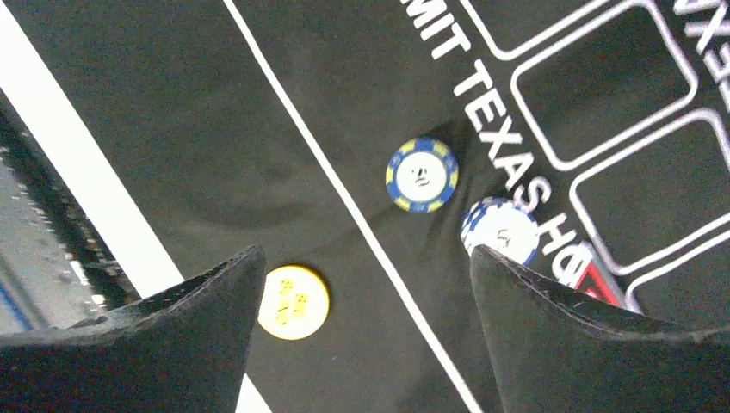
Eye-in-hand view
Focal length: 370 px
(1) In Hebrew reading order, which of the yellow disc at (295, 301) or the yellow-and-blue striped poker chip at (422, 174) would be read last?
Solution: The yellow disc.
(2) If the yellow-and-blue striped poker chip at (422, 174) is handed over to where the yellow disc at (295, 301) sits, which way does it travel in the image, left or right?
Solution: Left.
